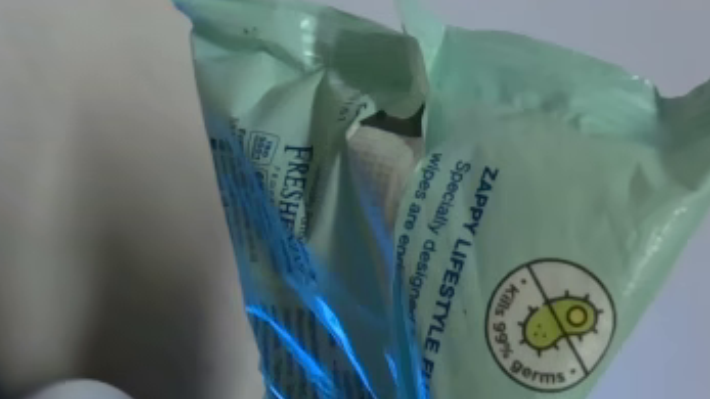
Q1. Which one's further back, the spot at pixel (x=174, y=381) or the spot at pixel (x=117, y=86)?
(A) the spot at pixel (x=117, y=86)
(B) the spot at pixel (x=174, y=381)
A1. (B) the spot at pixel (x=174, y=381)

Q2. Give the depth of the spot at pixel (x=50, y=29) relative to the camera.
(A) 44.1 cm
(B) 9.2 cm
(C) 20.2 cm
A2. (C) 20.2 cm

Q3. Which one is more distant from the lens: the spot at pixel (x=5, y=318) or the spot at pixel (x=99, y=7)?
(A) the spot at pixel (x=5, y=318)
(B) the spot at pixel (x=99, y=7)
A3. (A) the spot at pixel (x=5, y=318)

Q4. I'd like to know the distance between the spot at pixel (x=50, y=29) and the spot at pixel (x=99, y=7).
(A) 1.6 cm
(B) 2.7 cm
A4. (A) 1.6 cm

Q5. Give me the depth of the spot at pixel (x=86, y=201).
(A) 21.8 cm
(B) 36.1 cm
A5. (A) 21.8 cm

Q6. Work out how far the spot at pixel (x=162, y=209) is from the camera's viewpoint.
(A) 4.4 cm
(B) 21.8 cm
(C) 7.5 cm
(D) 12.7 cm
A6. (B) 21.8 cm

